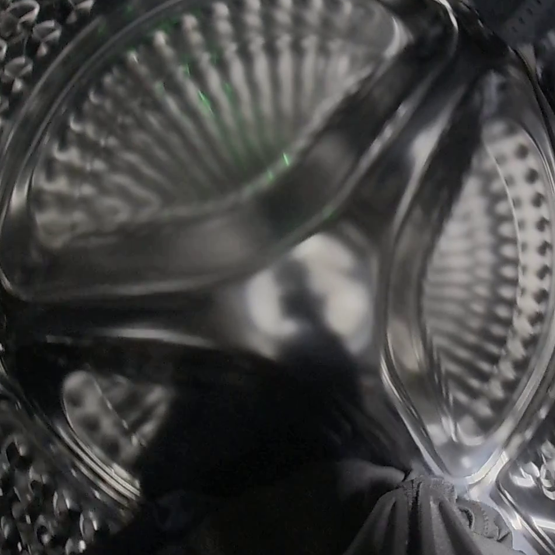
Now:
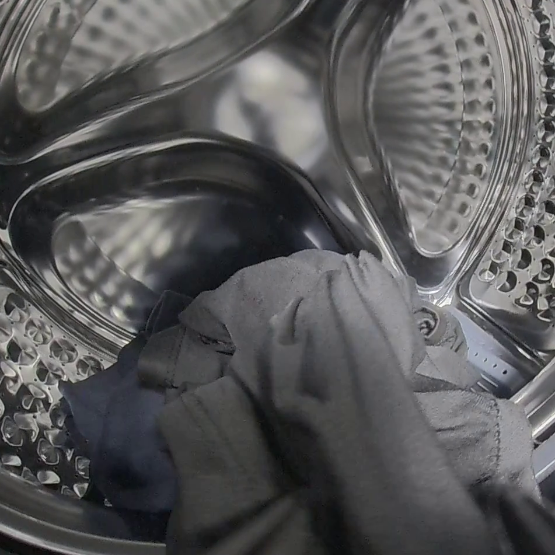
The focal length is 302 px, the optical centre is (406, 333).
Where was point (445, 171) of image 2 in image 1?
[493, 347]
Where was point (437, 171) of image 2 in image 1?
[485, 350]
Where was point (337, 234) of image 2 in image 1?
[372, 428]
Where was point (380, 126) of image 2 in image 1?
[430, 315]
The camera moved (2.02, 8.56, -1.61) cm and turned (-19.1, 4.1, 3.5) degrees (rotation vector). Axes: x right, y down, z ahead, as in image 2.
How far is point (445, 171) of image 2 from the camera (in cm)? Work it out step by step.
Match in image 1: (493, 347)
Lens distortion: too large to triangulate
Depth by eye ~ 29.3 cm
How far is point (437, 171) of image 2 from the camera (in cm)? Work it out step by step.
Match in image 1: (485, 350)
Lens distortion: too large to triangulate
Depth by eye ~ 28.6 cm
